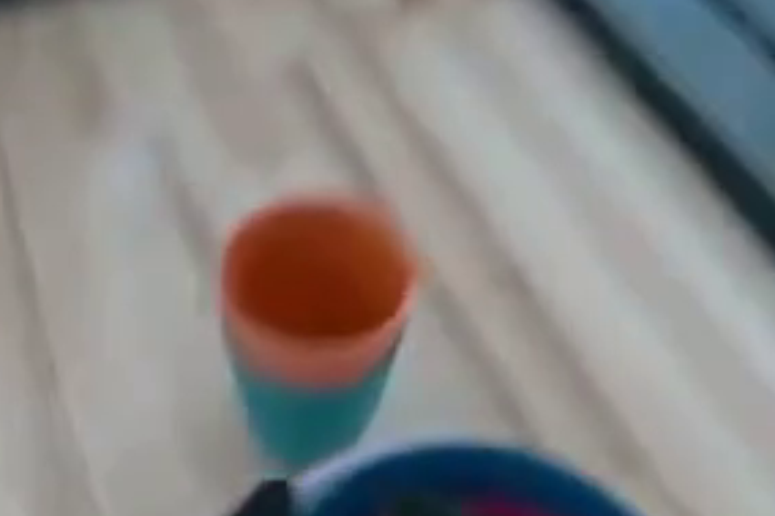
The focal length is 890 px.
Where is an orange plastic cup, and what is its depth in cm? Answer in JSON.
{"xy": [315, 258], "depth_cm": 39.7}
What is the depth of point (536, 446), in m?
0.459
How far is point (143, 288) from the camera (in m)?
0.524
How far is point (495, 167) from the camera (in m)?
0.568
